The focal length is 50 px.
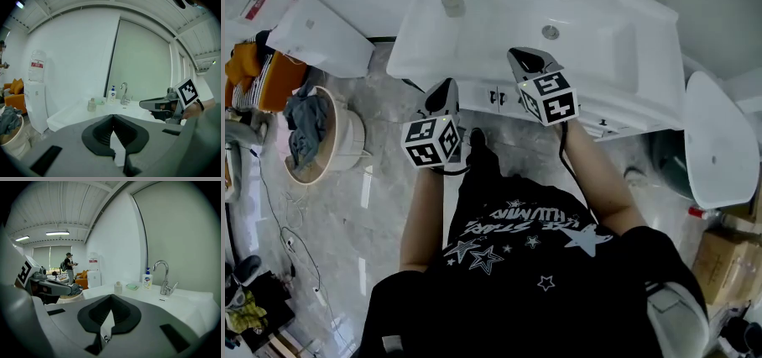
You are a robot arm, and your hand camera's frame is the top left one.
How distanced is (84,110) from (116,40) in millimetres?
1151

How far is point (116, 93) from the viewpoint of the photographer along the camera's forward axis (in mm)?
841

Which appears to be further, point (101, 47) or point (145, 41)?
point (145, 41)

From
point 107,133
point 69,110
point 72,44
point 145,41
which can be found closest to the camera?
point 107,133

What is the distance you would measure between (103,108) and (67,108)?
0.996 ft

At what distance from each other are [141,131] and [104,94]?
0.78 m

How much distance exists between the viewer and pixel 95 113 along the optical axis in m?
0.40

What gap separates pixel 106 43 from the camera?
2.058 ft

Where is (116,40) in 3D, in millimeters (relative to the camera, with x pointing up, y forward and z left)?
(868, 793, -100)

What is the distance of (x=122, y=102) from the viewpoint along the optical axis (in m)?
0.65

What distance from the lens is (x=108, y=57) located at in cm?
64.4

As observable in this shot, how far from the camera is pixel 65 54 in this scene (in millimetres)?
600

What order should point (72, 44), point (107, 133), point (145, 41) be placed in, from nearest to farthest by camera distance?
point (107, 133)
point (72, 44)
point (145, 41)

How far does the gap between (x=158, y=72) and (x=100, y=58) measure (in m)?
1.14

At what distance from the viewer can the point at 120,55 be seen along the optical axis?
0.81 metres

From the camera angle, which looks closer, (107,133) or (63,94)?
(107,133)

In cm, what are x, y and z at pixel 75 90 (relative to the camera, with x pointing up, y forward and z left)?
(-2.7, 64.9, 44.9)

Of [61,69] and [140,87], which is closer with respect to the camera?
[61,69]

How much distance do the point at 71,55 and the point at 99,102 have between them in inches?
29.43

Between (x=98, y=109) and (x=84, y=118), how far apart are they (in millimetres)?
182

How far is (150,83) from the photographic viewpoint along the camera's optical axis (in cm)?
87.7

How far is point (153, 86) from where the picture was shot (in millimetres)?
886

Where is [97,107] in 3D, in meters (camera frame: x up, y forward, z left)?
(-0.181, 0.498, 0.128)
